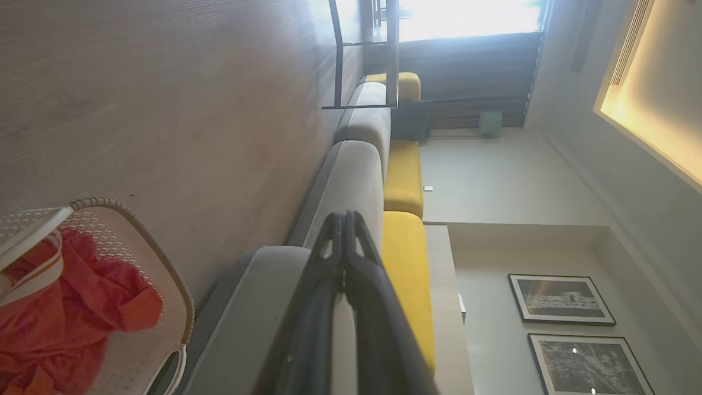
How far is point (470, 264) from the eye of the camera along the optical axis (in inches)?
110.35

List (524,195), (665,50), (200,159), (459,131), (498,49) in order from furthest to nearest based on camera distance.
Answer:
(459,131), (498,49), (524,195), (665,50), (200,159)

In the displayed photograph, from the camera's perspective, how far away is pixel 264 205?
3.483 feet

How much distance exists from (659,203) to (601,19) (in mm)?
2041

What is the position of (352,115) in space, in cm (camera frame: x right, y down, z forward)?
(1.1, -65.1, 224.3)

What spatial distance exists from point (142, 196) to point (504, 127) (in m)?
4.755

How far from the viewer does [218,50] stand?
786 mm

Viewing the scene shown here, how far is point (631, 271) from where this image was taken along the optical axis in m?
2.312

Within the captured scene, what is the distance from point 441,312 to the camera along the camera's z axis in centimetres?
198.3

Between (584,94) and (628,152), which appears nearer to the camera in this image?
(628,152)

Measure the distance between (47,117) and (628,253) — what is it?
343.8cm

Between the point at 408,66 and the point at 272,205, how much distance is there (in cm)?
349.7

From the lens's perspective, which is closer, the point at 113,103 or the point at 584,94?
the point at 113,103

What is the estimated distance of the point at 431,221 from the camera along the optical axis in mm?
2674

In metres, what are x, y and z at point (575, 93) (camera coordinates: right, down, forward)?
(2.748, -1.273, 3.391)

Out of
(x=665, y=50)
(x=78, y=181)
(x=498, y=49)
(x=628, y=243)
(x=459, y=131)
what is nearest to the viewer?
(x=78, y=181)

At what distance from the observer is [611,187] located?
9.406 ft

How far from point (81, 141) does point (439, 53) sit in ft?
13.542

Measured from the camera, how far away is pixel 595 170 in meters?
3.111

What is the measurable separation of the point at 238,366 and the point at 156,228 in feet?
1.059

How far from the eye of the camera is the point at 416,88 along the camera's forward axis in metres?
3.146

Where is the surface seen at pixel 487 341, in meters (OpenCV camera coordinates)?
(1.037, 1.095, 2.217)

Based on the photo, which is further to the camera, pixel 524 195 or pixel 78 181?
pixel 524 195
